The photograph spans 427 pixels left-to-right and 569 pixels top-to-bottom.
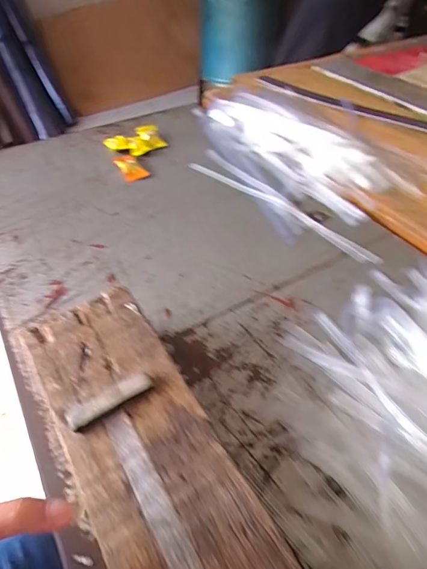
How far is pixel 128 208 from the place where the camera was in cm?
41.0

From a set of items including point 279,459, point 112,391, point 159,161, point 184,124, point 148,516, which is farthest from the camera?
point 184,124

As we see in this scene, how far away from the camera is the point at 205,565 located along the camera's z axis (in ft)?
0.51

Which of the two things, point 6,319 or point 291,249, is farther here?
point 291,249

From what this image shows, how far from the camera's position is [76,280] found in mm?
339

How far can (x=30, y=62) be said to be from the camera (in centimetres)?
219.6

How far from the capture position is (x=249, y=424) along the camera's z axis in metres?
0.25

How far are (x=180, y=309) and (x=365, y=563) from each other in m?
0.20

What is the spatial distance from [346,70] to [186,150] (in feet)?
1.23

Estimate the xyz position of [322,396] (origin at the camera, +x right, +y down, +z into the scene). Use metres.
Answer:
(0.072, 0.074, 0.257)

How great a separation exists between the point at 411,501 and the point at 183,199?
0.33 meters

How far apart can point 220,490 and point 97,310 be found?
0.13m

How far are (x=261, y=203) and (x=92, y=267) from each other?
0.18m

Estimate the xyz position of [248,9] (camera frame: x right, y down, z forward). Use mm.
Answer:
(167, -1305, 1838)

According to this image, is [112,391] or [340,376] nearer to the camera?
[112,391]

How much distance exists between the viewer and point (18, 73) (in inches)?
87.54

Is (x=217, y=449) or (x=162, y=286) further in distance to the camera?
(x=162, y=286)

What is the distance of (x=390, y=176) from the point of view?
0.40 m

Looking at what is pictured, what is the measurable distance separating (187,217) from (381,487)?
28.4 cm

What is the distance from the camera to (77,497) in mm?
220

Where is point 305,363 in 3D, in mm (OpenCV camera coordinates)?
(65, 56, 273)

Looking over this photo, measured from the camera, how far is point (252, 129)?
0.53 metres

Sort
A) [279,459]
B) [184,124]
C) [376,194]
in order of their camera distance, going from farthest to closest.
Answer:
[184,124], [376,194], [279,459]
